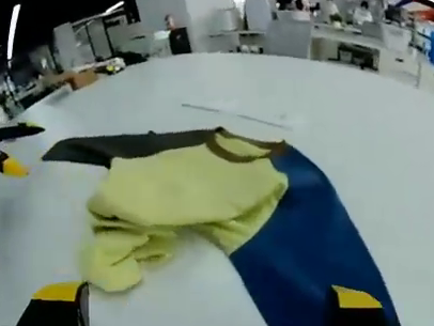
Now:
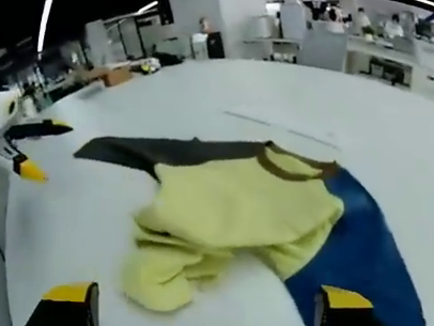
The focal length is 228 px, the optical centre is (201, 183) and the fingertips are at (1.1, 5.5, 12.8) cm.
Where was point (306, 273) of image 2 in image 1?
[250, 247]
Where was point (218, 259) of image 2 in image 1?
[163, 239]
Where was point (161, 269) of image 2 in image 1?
[112, 252]
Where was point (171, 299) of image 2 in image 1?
[122, 280]
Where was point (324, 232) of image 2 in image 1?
[270, 207]
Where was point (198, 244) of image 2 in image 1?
[142, 225]
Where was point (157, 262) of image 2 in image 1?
[108, 245]
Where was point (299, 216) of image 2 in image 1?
[243, 194]
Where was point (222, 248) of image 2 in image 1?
[165, 228]
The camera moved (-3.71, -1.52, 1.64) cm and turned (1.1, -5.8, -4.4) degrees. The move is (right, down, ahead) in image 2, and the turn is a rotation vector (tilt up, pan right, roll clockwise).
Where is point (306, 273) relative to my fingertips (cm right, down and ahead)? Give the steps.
Match in image 1: (250, 247)
Lens distortion: too large to triangulate
Depth by eye ≈ 19.0 cm
Right of the camera ≈ 10.0 cm
Down from the camera ≈ 8.6 cm
From the fingertips = (right, down, depth) - fingertips = (10.0, 8.6, 19.0) - (1.1, 5.5, 12.8) = (8.9, 3.1, 6.2) cm
Between the fingers? no
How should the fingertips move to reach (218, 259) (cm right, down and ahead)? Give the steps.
Match in image 1: (163, 239)
Lens distortion: small
Corrected for the turn = (163, 239) rotated by (-1.1, 5.8, 4.4) degrees = (182, 241)
Disparity in x = 182 - 218 = -36 px
Pixels from centre = 182 - 201 = -19 px
Depth = (focal length × move right - pixels from centre × move ahead) / disparity = (228 × (-3.71) - (-19) × 1.64) / (-36) = (-845.88 - (-31.16)) / (-36) = -814.72 / (-36) = 22.6 cm
Right of the camera ≈ 1.7 cm
Down from the camera ≈ 7.8 cm
From the fingertips = (right, down, depth) - fingertips = (1.7, 7.8, 22.6) - (1.1, 5.5, 12.8) = (0.6, 2.3, 9.8) cm
Between the fingers? no
